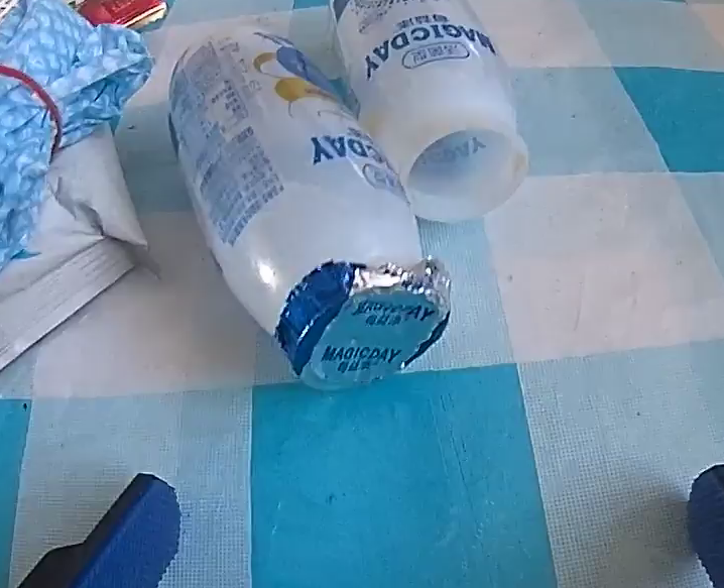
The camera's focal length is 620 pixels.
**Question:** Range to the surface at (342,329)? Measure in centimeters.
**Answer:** 10.4

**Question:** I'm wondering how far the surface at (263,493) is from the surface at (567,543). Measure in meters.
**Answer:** 0.059

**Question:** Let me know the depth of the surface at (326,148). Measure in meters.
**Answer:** 0.113

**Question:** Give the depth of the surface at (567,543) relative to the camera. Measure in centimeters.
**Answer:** 10.4

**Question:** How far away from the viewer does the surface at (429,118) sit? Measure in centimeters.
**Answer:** 12.5

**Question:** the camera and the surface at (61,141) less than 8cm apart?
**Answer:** No.

